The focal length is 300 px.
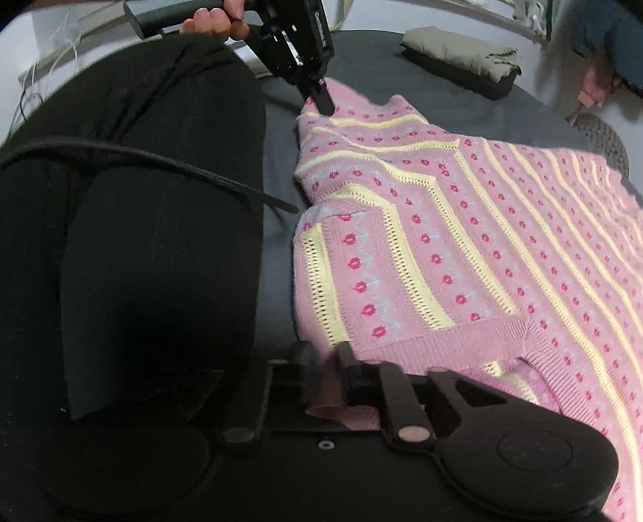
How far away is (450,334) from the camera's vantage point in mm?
159

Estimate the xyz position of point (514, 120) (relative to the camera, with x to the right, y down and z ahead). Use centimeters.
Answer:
(27.4, -23.6, 32.6)

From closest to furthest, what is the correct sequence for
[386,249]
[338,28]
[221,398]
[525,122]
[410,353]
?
[221,398] < [410,353] < [386,249] < [525,122] < [338,28]

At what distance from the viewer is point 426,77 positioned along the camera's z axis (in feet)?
1.239

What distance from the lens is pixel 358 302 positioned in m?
0.169

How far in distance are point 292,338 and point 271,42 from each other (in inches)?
9.60

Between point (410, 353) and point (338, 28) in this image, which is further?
point (338, 28)

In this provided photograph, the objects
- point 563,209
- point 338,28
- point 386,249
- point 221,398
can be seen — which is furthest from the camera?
point 338,28

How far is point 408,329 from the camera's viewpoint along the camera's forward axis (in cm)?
16.2

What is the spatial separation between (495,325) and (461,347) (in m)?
0.031

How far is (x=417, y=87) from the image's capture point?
34.9 cm

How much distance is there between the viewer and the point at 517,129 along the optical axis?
1.015 ft

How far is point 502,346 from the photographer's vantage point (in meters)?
0.155

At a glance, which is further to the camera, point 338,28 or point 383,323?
point 338,28

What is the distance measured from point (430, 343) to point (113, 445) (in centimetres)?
15.0

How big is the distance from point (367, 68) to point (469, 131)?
0.211 m

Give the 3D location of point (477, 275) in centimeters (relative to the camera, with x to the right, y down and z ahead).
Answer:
(10.3, -0.5, 18.6)

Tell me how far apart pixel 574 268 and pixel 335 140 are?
0.758ft

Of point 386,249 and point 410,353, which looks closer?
point 410,353

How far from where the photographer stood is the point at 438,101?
1.079 feet

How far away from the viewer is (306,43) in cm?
18.7

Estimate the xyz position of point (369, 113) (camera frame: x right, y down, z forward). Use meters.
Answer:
(0.047, -0.180, 0.281)

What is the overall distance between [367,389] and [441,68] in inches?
20.57
